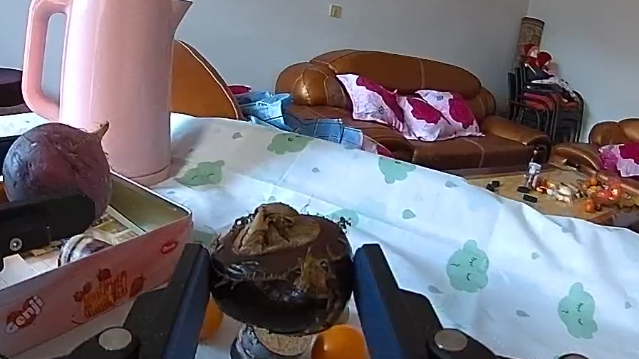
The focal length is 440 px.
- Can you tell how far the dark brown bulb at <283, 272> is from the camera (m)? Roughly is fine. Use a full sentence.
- The estimated depth of the dark brown bulb at <283, 272> from the camera is 0.11 metres.
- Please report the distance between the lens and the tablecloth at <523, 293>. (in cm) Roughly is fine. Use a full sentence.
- The tablecloth at <523, 293> is at a depth of 34 centimetres.
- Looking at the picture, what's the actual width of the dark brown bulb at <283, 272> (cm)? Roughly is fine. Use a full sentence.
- A gripper closing on the dark brown bulb at <283, 272> needs an opening of about 4 centimetres.
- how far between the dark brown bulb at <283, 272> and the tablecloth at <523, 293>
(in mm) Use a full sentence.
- The real-world distance between the dark brown bulb at <283, 272> and the tablecloth at <523, 293> is approximately 339 millimetres.
